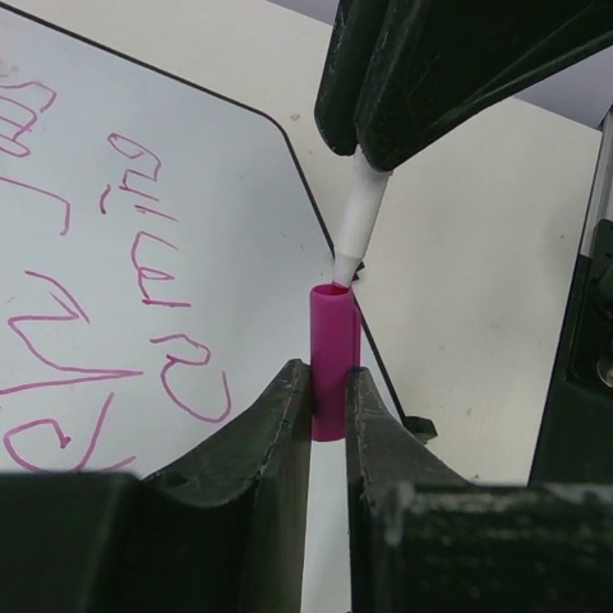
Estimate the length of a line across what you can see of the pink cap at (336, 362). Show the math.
Physical span ≈ 1.2 cm
Endpoints: (310, 362), (359, 362)
Apparent span = 359 − 310 = 49 px
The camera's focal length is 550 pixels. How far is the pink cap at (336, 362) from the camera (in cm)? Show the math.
Depth = focal length × physical span / apparent span = 550 × 1.2 / 49 = 13.5 cm
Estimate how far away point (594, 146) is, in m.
0.640
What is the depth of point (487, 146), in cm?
60.3
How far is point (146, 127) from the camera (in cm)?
38.9
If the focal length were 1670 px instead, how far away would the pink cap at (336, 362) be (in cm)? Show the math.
Depth = focal length × physical span / apparent span = 1670 × 1.2 / 49 = 40.9 cm
